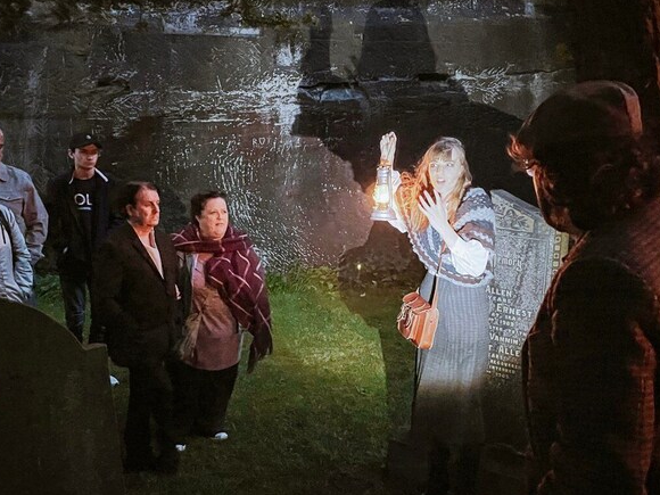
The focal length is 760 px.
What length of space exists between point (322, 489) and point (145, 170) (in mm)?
5460

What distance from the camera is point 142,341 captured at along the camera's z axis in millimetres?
4904

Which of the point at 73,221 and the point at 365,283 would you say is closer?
the point at 73,221

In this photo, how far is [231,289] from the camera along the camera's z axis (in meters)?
5.23

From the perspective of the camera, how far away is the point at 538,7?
960cm

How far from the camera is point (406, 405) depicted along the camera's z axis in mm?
6208

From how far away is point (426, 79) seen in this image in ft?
31.5

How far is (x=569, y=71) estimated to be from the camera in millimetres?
9727

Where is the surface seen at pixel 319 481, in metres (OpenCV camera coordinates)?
(-0.07, 1.53, 5.03)

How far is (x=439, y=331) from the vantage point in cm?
433

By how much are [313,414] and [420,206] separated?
248 centimetres

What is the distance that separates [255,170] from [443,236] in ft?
18.5

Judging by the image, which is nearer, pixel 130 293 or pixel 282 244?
pixel 130 293

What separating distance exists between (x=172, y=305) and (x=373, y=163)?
16.9 ft

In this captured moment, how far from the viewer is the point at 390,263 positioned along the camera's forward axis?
977 cm

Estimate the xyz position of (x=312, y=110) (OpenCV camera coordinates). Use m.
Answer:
(-0.22, -1.71, 9.51)

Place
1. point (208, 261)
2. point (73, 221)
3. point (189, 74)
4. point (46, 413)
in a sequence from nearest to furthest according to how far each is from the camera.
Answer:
point (46, 413) < point (208, 261) < point (73, 221) < point (189, 74)

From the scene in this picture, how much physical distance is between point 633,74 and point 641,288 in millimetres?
1263

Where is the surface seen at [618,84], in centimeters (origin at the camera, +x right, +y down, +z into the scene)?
(73, -41, 190)

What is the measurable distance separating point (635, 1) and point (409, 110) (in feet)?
23.2

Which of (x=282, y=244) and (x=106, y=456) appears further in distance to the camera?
(x=282, y=244)

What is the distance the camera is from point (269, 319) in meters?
5.35

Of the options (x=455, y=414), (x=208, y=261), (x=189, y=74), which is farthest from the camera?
(x=189, y=74)
